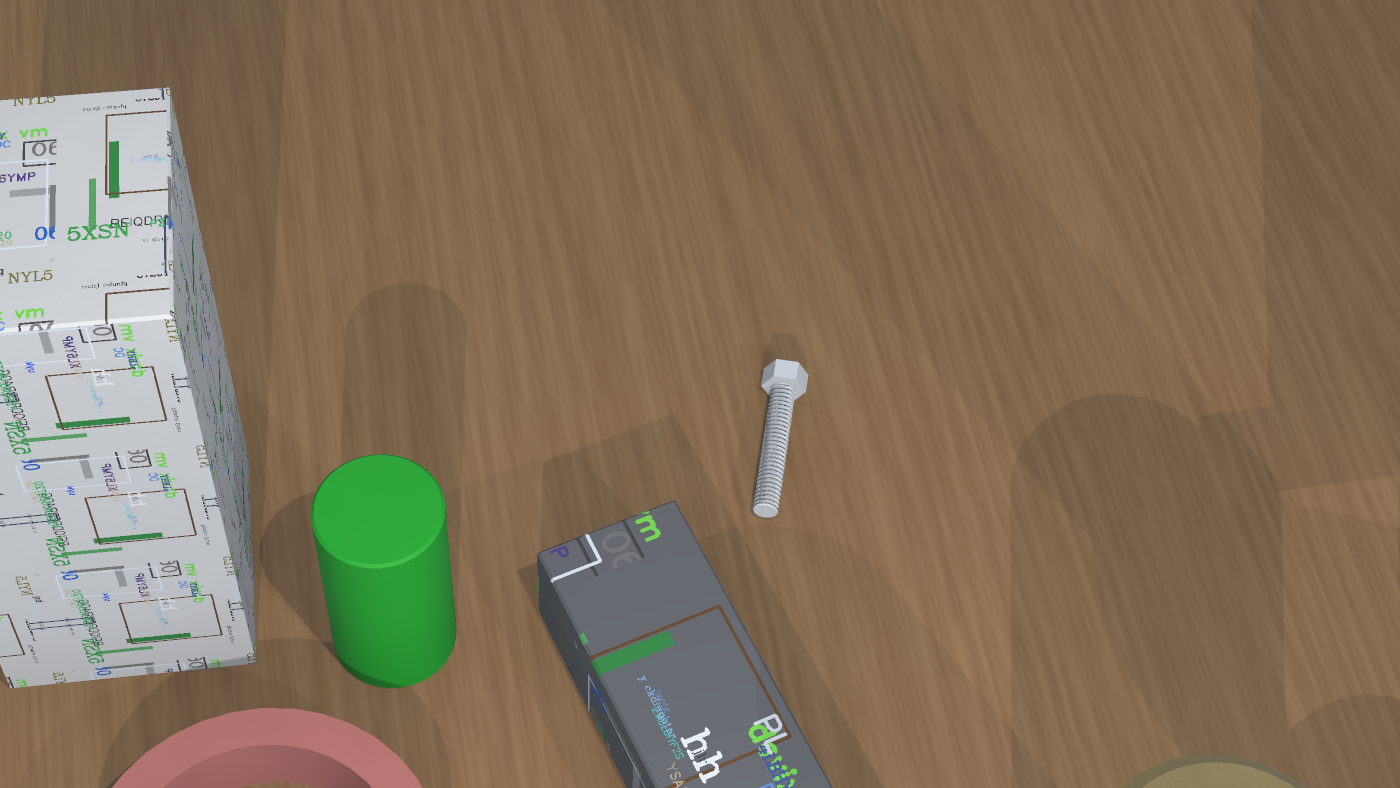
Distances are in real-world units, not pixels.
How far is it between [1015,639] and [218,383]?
24.8 cm

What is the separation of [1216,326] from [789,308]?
0.14 meters

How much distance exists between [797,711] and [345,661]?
0.439ft

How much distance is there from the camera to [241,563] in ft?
2.29

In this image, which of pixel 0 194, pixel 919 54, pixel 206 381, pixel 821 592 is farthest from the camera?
pixel 919 54

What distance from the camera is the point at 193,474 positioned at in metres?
0.63

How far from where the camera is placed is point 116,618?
0.69 metres

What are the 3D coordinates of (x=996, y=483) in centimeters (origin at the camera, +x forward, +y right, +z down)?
(76.5, 9.3, 2.8)

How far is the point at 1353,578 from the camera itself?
0.75 metres

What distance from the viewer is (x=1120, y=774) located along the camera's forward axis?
0.71m

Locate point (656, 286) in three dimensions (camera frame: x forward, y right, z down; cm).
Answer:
(80.3, -1.4, -3.6)

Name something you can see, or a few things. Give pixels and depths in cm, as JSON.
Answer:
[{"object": "box", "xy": [113, 404], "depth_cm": 60.0}]

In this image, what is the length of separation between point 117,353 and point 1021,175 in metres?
0.36

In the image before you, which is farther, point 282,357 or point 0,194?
point 282,357

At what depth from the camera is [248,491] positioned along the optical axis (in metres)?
0.75

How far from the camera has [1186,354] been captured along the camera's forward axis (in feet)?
2.61

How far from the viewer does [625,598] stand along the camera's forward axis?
69.5 centimetres

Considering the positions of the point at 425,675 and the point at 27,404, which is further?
the point at 425,675
